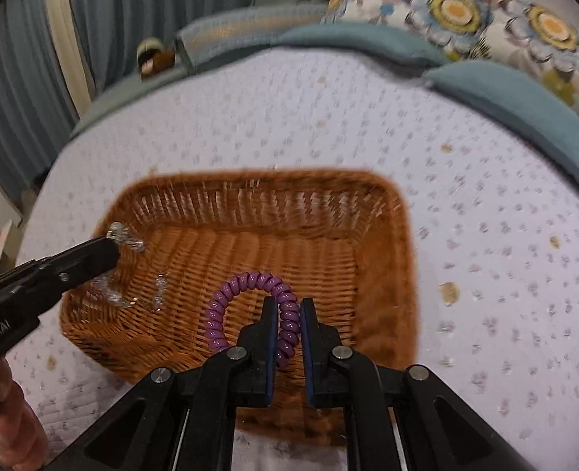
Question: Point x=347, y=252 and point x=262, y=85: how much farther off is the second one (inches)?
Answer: 12.8in

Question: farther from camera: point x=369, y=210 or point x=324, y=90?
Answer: point x=324, y=90

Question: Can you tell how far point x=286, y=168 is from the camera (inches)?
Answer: 12.2in

